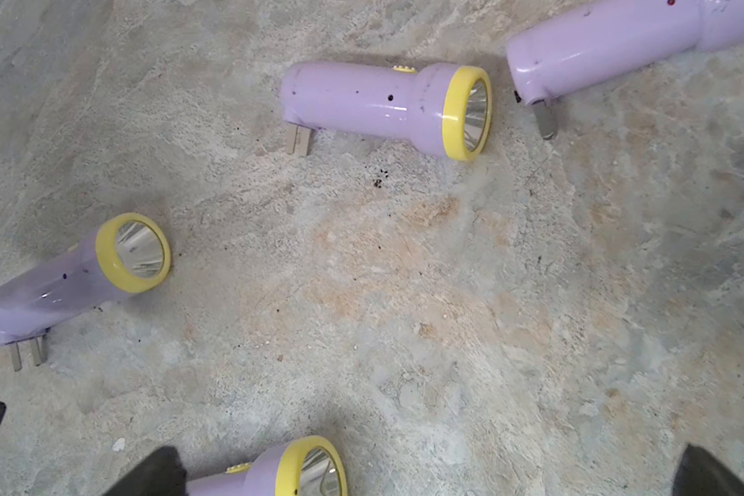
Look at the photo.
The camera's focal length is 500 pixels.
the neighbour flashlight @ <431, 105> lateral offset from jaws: 0.003 m right.
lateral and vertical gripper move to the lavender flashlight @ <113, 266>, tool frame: 0.189 m left, 0.090 m down.
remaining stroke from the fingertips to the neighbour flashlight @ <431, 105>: 0.178 m.
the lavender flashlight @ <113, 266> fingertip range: 0.281 m.
